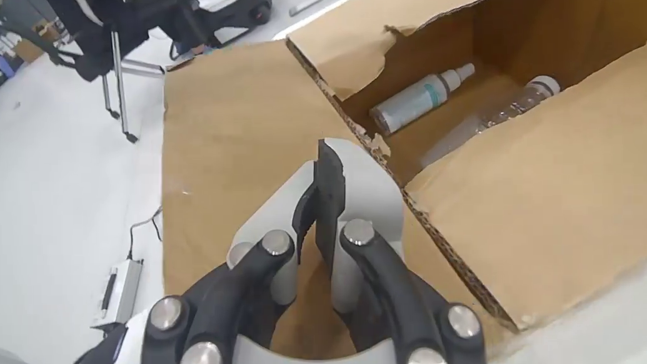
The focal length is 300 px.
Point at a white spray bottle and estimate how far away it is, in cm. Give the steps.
Position in the image: (426, 95)
Opposite edges: (376, 124), (474, 66)
Apparent size = √((474 - 376)² + (124 - 66)²) = 114 px
Actual size ≈ 14.3 cm
Distance = focal length × actual size / apparent size = 300 × 14.3 / 114 = 37.6 cm
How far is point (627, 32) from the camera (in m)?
0.217
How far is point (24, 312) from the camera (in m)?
1.323
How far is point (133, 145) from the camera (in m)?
1.783
